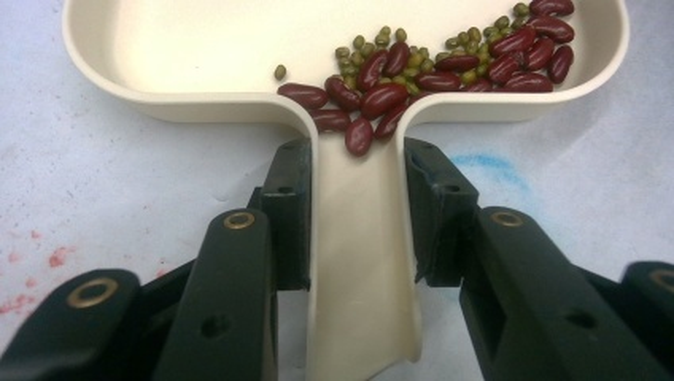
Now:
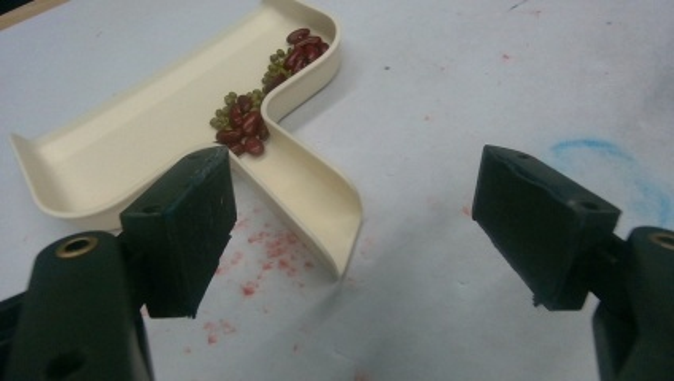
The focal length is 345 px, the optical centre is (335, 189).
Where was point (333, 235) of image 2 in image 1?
hidden
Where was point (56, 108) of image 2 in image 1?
out of view
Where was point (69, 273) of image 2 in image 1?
on the gripper
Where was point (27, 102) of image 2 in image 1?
out of view
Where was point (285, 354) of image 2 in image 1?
out of view
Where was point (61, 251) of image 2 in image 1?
on the gripper
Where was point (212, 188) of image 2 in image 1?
on the gripper
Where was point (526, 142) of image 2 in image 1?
hidden
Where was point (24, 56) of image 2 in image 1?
out of view
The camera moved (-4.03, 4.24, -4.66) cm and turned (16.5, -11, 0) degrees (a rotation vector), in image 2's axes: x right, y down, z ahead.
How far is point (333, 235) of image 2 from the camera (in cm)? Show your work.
Same point in image 1: hidden, so can't triangulate
Estimated depth ≈ 14.3 cm
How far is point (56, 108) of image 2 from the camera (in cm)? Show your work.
Same point in image 1: out of view, so can't triangulate
Estimated depth ≈ 22.0 cm
